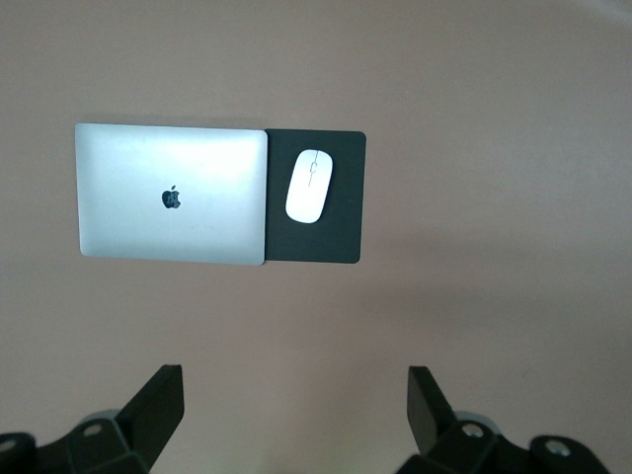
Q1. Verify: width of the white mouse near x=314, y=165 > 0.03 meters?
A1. Yes.

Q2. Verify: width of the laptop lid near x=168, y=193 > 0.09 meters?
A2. Yes.

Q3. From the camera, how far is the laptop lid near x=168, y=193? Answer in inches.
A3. 23.8 inches.

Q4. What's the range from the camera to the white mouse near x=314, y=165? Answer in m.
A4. 0.593 meters.

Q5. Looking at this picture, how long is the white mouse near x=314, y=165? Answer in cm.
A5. 11.5 centimeters.

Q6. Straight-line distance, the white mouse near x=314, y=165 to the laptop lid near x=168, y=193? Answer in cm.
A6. 23.5 centimeters.

